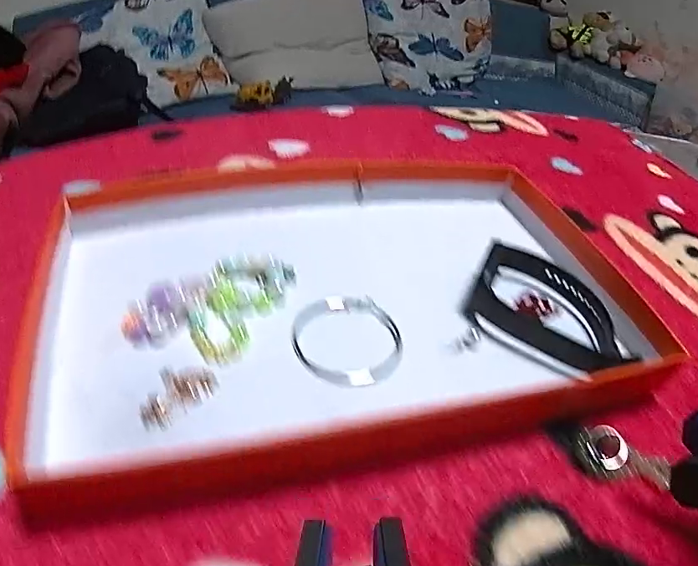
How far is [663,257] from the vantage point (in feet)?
1.180

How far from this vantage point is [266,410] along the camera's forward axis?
19.8 centimetres

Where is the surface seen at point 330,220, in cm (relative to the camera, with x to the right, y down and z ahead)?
(-1.1, -3.9, 31.4)

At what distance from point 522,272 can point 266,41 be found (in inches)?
63.12

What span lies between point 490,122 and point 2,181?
0.471m

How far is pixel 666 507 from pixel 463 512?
3.89 inches

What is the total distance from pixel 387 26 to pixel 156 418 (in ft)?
6.101

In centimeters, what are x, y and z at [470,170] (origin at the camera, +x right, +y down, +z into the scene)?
(8.2, -8.0, 34.4)

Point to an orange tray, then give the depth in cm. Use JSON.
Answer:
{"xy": [269, 462], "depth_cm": 16.2}

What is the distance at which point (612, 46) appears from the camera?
75.65 inches

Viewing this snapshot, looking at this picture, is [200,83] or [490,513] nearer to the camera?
[490,513]

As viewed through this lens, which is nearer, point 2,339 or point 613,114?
point 2,339

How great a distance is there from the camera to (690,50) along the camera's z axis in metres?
1.674

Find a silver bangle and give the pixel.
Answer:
[360,377]

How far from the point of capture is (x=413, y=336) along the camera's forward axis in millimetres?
240

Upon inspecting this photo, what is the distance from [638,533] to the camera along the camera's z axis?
0.167 m

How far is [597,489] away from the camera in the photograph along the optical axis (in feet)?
0.601

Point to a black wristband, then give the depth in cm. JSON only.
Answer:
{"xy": [485, 295], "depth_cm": 24.5}

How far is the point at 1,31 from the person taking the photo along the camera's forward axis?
106.4 centimetres
